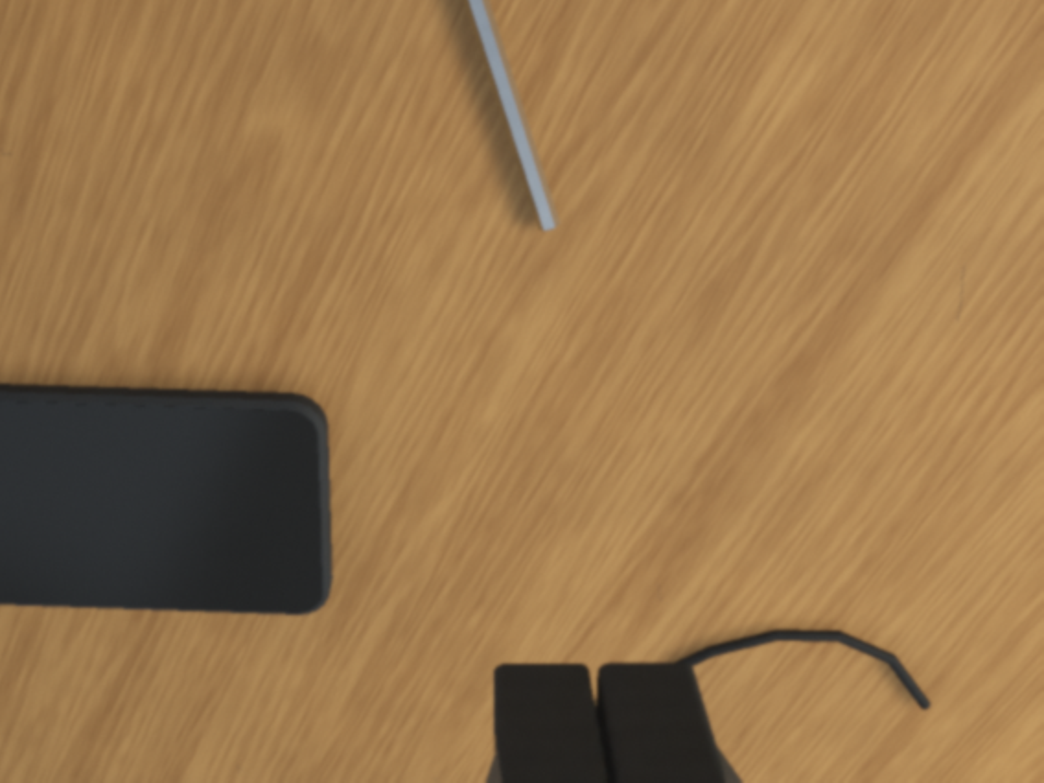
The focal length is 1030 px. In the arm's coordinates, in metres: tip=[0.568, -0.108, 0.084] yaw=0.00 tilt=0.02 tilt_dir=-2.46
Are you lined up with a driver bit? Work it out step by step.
Driver bit: pixel (499, 72)
Spot straight below the gripper: (523, 195)
Offset right in the image ~ -0.006 m
Offset up in the image ~ 0.030 m
Image right, in the arm's axes = (cos(yaw), sin(yaw)) = (cos(0.00), sin(0.00)) = (1.000, 0.000)
Image up, in the arm's axes = (-sin(yaw), cos(yaw)) = (0.000, 1.000)
Move = offset right * image right + offset up * image up = -0.006 * (1.000, 0.000) + 0.030 * (0.000, 1.000) = (-0.006, 0.030) m
Target = tip + move = (0.568, -0.108) + (-0.006, 0.030) = (0.562, -0.078) m
Distance to move = sqrt((-0.006)**2 + 0.030**2) = 0.031 m
Lined up (within 0.02 m)? 0.031 >= 0.02, so no
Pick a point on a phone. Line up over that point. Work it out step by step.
Phone: pixel (96, 498)
Spot straight below the gripper: (523, 195)
Offset right in the image ~ -0.115 m
Offset up in the image ~ -0.081 m
Image right, in the arm's axes = (cos(yaw), sin(yaw)) = (cos(0.00), sin(0.00)) = (1.000, 0.000)
Image up, in the arm's axes = (-sin(yaw), cos(yaw)) = (0.000, 1.000)
Move = offset right * image right + offset up * image up = -0.115 * (1.000, 0.000) + (-0.081) * (0.000, 1.000) = (-0.115, -0.081) m
Target = tip + move = (0.568, -0.108) + (-0.115, -0.081) = (0.453, -0.189) m
Distance to move = sqrt((-0.115)**2 + (-0.081)**2) = 0.141 m
Lined up before moving (within 0.02 m)? 0.141 >= 0.02, so no
